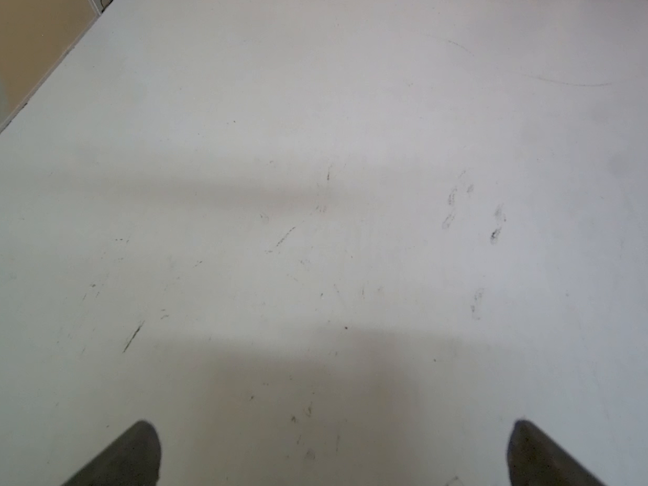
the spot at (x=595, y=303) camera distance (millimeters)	161
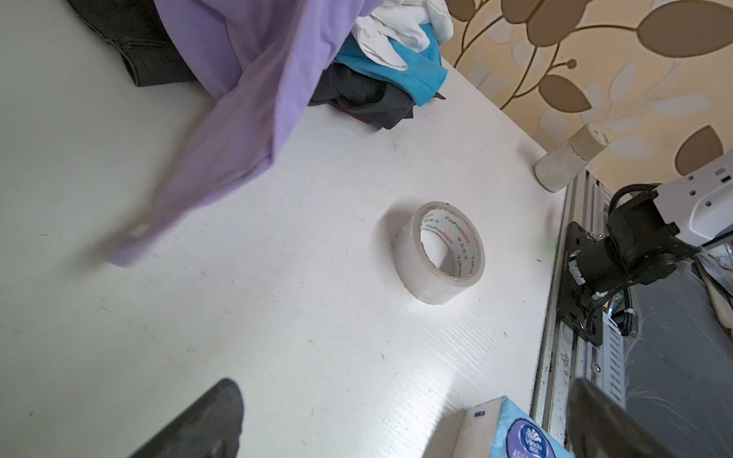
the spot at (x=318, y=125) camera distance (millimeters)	411
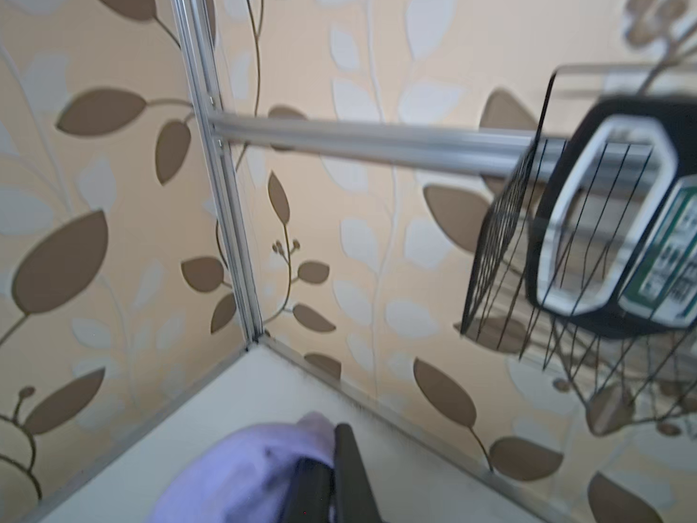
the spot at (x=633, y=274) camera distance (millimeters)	184
